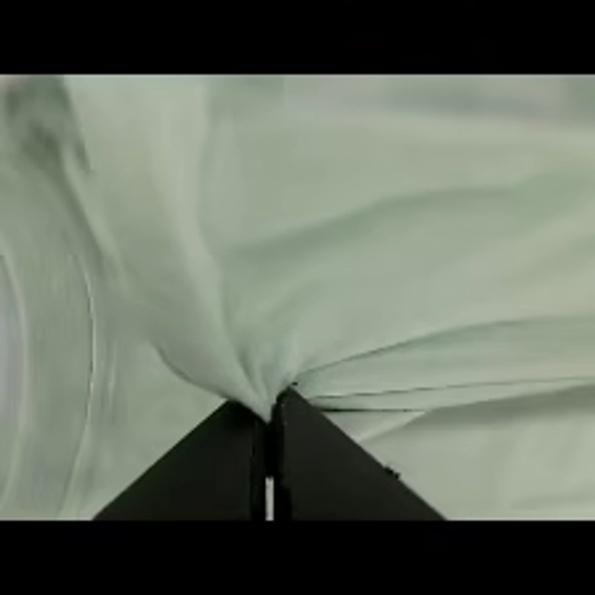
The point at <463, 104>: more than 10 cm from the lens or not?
yes
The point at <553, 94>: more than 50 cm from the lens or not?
no
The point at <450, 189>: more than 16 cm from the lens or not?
yes
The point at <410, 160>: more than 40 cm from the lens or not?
no
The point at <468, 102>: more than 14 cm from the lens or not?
yes
